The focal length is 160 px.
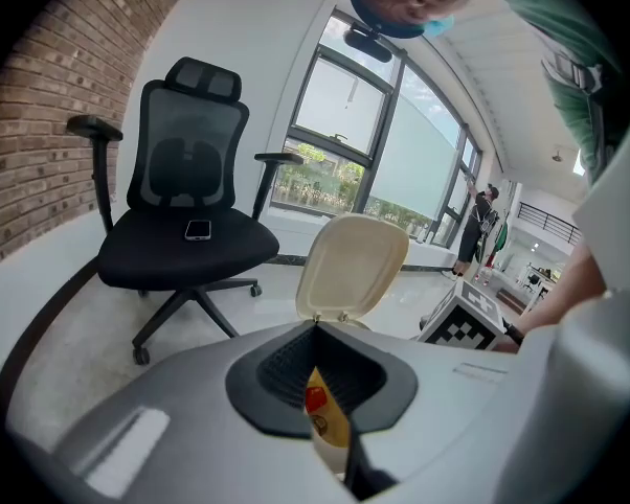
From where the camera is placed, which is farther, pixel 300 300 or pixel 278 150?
pixel 278 150

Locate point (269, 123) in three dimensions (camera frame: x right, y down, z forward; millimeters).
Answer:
(-274, -775, 768)

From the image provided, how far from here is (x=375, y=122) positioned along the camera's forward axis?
122.3cm

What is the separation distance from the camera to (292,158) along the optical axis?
0.460 m

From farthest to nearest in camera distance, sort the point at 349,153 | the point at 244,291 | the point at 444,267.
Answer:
1. the point at 444,267
2. the point at 349,153
3. the point at 244,291

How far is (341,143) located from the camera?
122.7 cm

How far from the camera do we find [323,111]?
1.056 meters

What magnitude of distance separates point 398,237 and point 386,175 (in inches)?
64.97

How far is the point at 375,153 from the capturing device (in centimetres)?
133.3

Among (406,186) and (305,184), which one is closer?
(305,184)

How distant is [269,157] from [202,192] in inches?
14.54

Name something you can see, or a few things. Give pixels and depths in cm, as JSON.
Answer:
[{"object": "office chair", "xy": [184, 225], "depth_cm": 42.7}]

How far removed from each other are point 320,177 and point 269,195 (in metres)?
0.591

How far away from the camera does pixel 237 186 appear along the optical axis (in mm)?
879

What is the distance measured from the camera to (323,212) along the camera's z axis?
1498mm

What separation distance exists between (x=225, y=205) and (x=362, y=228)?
2.381 ft

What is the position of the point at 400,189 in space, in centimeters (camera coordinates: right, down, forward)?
(103.1, -74.4, 168.9)

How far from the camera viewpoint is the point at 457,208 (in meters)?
2.332
